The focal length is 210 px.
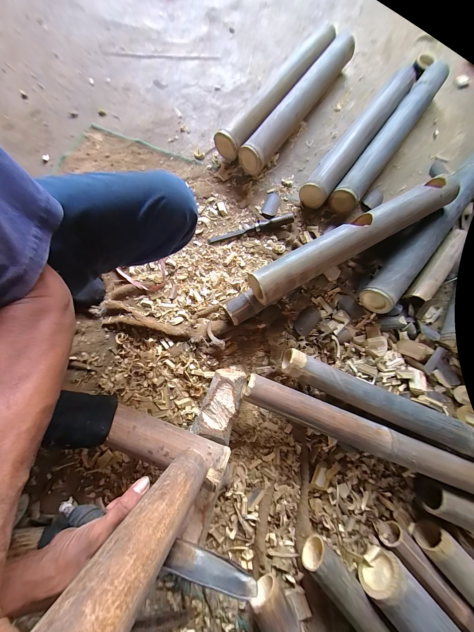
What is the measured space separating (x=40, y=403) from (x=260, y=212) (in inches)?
23.85

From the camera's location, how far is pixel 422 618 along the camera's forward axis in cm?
35.3

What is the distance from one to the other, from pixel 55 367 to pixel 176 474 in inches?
8.17

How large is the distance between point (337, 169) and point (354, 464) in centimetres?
71.1

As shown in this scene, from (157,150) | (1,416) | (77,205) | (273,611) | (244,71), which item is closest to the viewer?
(1,416)

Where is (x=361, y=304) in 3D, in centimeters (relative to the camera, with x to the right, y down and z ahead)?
(32.1, -3.0, 55.3)

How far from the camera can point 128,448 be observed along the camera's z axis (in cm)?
37.9

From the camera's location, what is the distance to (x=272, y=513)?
0.442 m

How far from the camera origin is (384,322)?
1.752ft

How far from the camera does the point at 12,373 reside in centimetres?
18.4

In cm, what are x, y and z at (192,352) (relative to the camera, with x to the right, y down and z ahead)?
(-10.8, 8.9, 51.4)

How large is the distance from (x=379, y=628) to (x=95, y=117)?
134.2cm

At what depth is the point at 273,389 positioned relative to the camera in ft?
1.368

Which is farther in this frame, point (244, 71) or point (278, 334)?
point (244, 71)

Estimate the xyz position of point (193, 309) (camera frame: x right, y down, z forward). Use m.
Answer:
(-0.108, -0.016, 0.537)

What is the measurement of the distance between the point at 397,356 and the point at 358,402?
7.37 inches

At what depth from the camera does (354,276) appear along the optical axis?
575 mm

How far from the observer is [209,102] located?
0.687 meters

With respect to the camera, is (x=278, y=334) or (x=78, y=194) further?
(x=278, y=334)

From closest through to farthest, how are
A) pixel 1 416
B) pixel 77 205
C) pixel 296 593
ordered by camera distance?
pixel 1 416
pixel 77 205
pixel 296 593

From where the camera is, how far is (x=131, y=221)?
12.11 inches

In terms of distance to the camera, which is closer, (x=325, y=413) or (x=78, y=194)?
(x=78, y=194)

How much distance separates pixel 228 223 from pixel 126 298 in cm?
34.0
